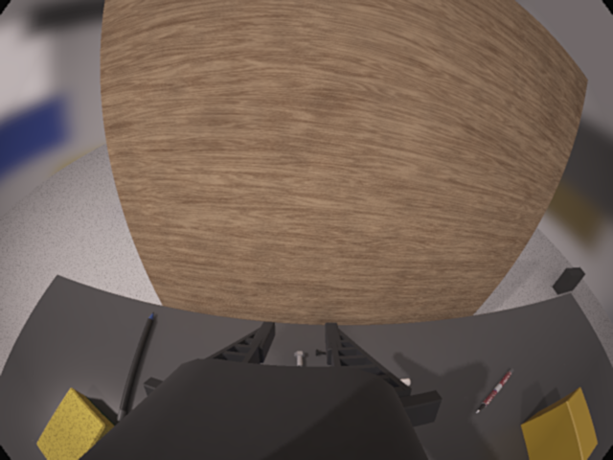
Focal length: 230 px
**Question:** Where along the depth axis is the bolt at column 299, row 357, counting from the camera? Roughly is fine.
**Answer:** 0.22 metres

**Question:** Checking: how far is the point at column 306, row 56 from the bolt at column 299, row 357? Roughly is fine.
**Answer:** 0.40 metres

**Question:** How much farther off is the point at column 285, row 283 than the pen at column 134, row 369? Roughly is fine.
**Answer:** 0.41 metres

**Question:** For this image, determine the depth of the point at column 306, row 56. Roughly is fine.
**Answer:** 0.29 metres

